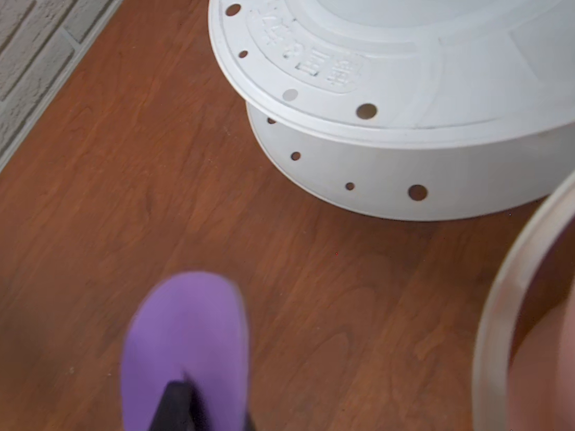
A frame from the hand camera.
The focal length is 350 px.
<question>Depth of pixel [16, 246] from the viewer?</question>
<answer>Approx. 39.1 cm</answer>
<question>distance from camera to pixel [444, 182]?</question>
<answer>Approx. 29.2 cm</answer>
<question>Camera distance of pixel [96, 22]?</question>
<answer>Approx. 54.8 cm</answer>
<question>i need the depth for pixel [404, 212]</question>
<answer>Approx. 29.2 cm</answer>
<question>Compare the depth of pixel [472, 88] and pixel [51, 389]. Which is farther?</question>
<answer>Pixel [51, 389]</answer>
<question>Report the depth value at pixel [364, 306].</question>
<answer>Approx. 27.8 cm</answer>
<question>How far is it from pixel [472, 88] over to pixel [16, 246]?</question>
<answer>Approx. 49.1 cm</answer>
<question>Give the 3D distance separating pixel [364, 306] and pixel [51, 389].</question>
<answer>Approx. 31.0 cm</answer>
